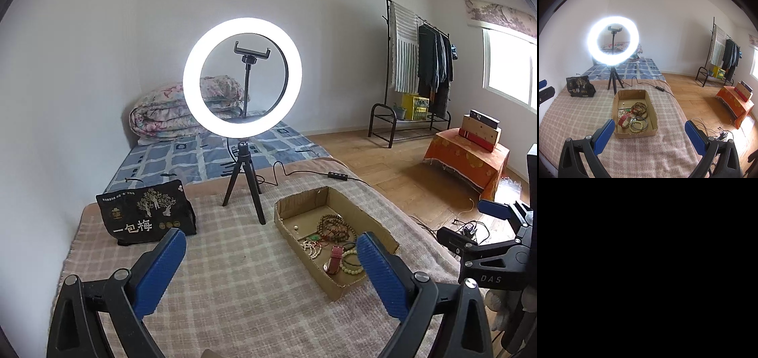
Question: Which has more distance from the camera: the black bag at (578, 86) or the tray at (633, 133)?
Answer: the black bag

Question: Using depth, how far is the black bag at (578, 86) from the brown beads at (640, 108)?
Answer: about 45.3 cm

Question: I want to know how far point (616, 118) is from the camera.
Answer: about 35.0 cm

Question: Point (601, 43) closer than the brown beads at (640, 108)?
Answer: no

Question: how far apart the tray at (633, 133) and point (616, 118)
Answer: about 13.4 cm

